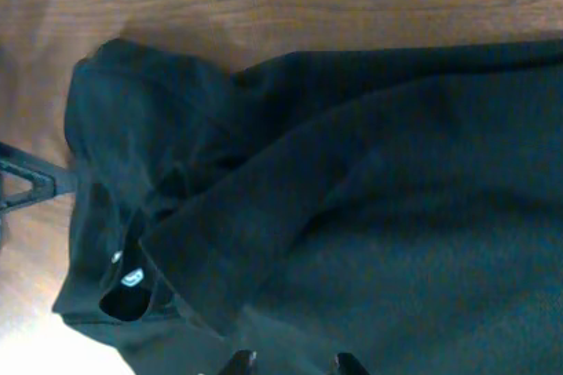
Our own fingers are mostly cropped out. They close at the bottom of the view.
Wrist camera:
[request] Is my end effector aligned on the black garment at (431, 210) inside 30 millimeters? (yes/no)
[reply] No
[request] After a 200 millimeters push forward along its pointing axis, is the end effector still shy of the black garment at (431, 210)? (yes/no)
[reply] No
